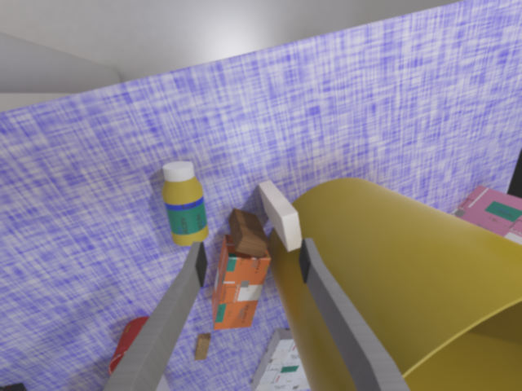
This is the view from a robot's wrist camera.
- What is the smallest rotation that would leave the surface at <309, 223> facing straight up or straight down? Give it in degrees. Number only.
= 87
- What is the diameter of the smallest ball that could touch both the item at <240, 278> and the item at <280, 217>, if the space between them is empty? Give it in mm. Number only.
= 41
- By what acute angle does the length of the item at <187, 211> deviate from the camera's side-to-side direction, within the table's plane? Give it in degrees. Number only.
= 89
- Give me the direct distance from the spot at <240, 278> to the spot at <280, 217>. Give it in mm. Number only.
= 114
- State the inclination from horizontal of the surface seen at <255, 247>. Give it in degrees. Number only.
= 0
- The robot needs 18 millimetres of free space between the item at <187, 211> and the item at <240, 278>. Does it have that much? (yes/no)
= Yes
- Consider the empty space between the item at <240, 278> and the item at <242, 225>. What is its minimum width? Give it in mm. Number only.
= 15
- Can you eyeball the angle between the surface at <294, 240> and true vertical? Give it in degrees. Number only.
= 90
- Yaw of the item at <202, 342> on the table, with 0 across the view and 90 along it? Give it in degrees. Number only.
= 76
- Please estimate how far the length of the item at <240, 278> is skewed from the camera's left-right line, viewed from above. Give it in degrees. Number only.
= 77
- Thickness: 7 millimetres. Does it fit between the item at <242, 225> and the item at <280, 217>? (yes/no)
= Yes
